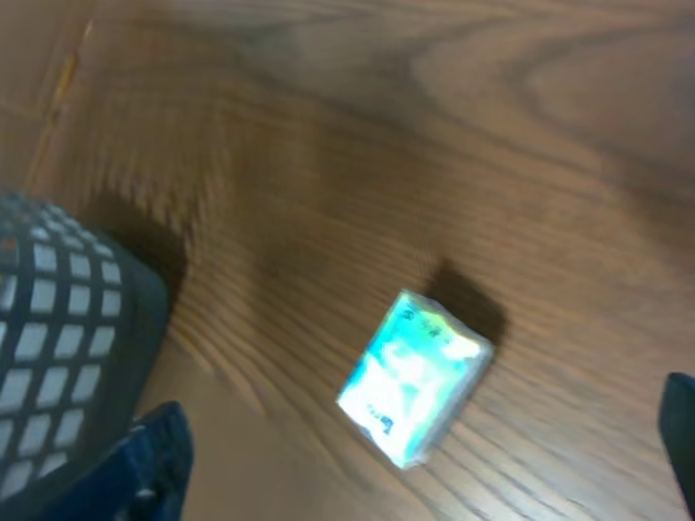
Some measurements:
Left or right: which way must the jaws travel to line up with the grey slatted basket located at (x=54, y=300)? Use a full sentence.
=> The side of the gripper that the grey slatted basket located at (x=54, y=300) is on is the left.
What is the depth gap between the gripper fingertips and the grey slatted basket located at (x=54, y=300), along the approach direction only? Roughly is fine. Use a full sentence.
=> In the gripper's forward direction, the gap from the tips to the grey slatted basket located at (x=54, y=300) measures 8 inches.
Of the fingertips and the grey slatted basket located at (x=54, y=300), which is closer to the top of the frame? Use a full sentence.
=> The grey slatted basket located at (x=54, y=300) is nearer the top of the frame than the fingertips.
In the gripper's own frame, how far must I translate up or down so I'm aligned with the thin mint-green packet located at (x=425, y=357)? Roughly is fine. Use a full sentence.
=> For the arm to point straight at the thin mint-green packet located at (x=425, y=357), its up/down shift in gripper coordinates is 3 inches down.
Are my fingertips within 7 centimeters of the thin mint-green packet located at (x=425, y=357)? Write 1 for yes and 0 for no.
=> 0
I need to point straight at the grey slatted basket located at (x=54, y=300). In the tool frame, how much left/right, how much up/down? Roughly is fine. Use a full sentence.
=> In the gripper's frame, pointing the fingers straight at the grey slatted basket located at (x=54, y=300) calls for a shift of 10 inches left and 4 inches down.
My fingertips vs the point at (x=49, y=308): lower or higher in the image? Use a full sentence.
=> In the image, the fingertips appear lower than the point at (x=49, y=308).
